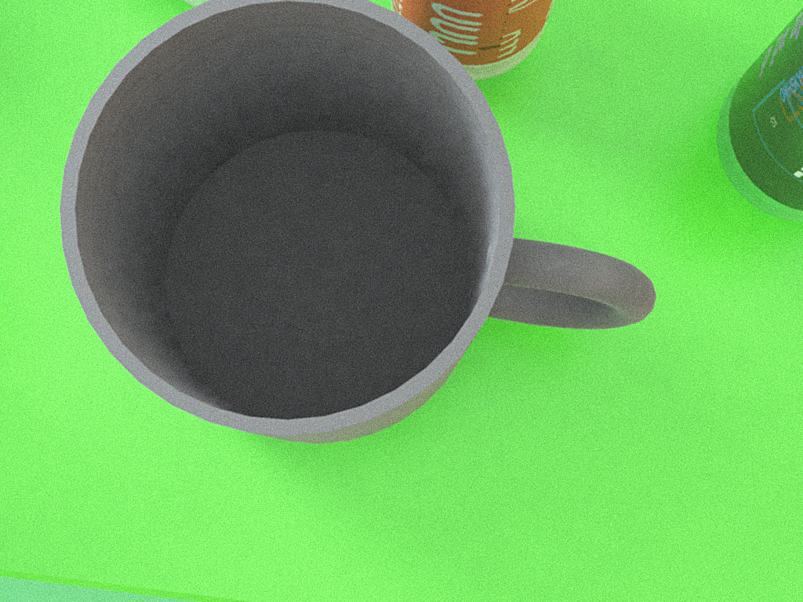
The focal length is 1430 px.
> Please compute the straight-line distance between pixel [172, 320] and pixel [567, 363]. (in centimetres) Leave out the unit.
10.7
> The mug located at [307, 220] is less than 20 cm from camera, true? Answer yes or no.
No.
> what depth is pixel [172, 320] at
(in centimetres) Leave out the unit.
38.4
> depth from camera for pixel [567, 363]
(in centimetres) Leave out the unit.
38.7
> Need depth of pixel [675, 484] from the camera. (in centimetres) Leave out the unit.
38.3
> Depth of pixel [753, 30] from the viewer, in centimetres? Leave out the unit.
39.8
